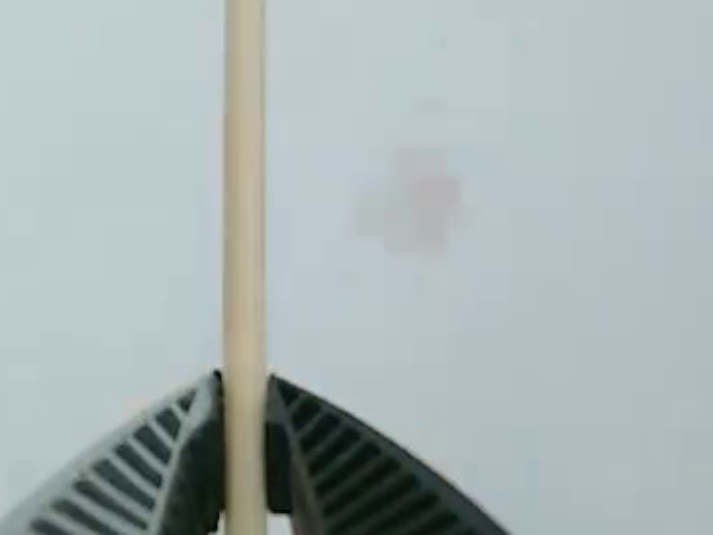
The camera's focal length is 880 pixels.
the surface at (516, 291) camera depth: 53.5 cm.
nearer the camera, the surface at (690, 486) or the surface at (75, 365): The surface at (75, 365).
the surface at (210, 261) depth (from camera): 47.8 cm.
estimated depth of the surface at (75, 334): 45.7 cm.
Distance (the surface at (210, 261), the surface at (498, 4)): 22.2 cm.
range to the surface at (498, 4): 51.1 cm.
